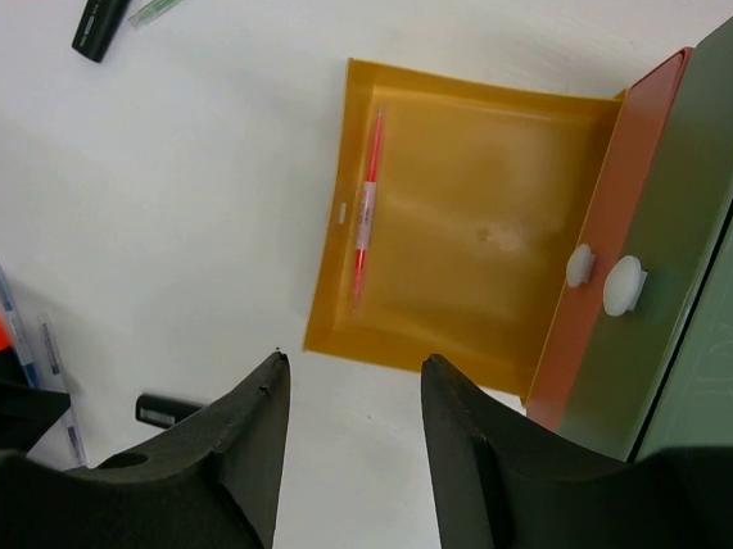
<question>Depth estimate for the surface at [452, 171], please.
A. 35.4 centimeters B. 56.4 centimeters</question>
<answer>A.</answer>
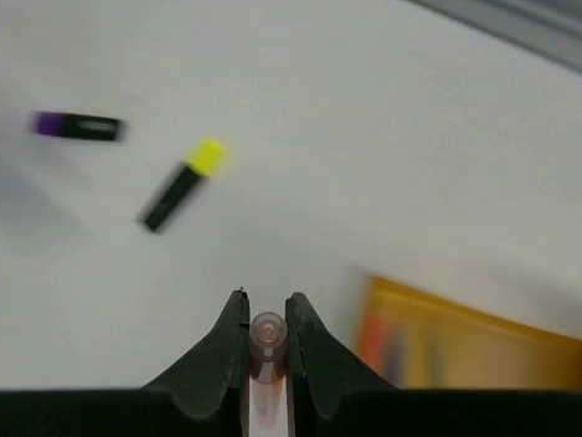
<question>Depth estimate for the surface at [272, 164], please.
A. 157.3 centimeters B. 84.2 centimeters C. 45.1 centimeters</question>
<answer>C.</answer>
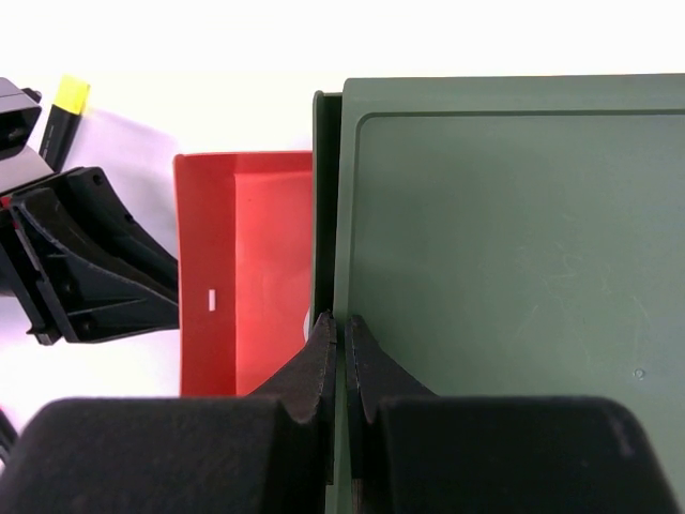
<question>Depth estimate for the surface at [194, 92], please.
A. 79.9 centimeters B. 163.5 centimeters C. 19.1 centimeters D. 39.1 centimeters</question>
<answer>D.</answer>
